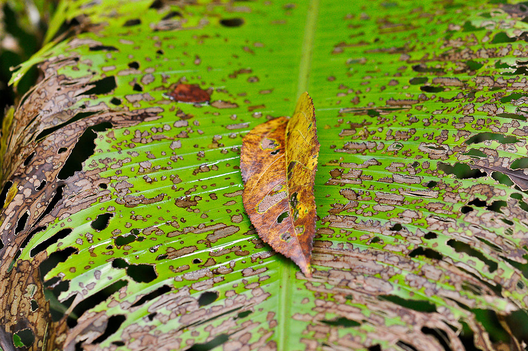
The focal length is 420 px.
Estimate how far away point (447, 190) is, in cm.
16.9
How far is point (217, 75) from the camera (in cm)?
22.5
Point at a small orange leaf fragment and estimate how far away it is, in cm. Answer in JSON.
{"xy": [283, 181], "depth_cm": 17.0}
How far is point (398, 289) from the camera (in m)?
0.15
